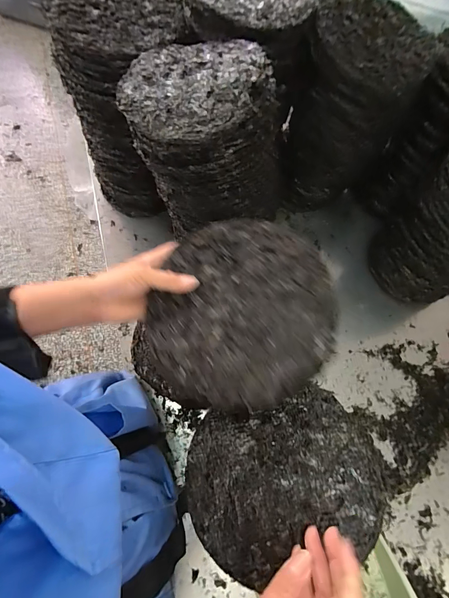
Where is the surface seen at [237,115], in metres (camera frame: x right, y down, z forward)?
(0.016, -0.215, 0.375)

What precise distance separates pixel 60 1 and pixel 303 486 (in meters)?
0.729

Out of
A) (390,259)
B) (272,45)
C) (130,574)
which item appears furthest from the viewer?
(390,259)

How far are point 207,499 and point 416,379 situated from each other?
51.9 centimetres

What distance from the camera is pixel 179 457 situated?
565 mm

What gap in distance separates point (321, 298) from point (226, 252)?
4.60 inches

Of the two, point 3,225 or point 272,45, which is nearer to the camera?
point 272,45

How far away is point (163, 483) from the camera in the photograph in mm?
374

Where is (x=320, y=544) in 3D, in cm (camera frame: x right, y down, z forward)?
(8.1, 20.6, 25.7)

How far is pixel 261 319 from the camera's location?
0.319 meters

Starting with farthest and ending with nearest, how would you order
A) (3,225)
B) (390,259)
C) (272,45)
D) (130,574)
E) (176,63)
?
1. (3,225)
2. (390,259)
3. (272,45)
4. (176,63)
5. (130,574)

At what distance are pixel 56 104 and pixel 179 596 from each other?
2603 millimetres

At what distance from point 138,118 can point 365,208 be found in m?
0.621

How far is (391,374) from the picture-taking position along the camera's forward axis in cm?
63.5

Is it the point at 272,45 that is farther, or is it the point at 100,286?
the point at 272,45

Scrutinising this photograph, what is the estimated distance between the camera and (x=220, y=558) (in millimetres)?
287

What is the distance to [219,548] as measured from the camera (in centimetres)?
29.2

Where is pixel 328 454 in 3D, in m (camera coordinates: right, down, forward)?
(0.111, 0.166, 0.328)

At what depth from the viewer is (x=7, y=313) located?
321mm

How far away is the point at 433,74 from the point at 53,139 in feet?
6.947

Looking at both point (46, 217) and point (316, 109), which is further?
point (46, 217)

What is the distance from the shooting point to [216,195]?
0.479 metres

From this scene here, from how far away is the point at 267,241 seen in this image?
1.152ft
